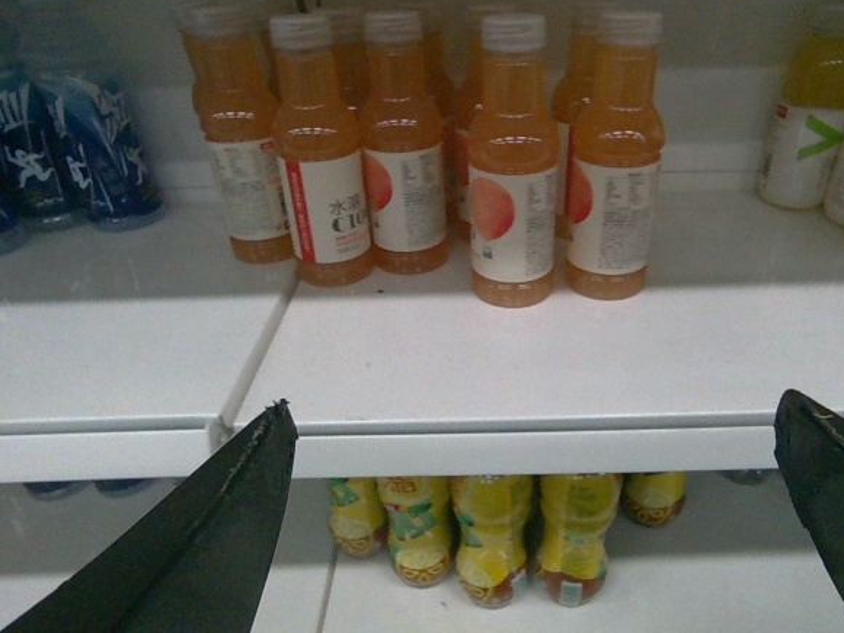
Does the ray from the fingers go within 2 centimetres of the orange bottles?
no

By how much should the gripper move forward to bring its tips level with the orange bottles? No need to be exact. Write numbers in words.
thirty centimetres

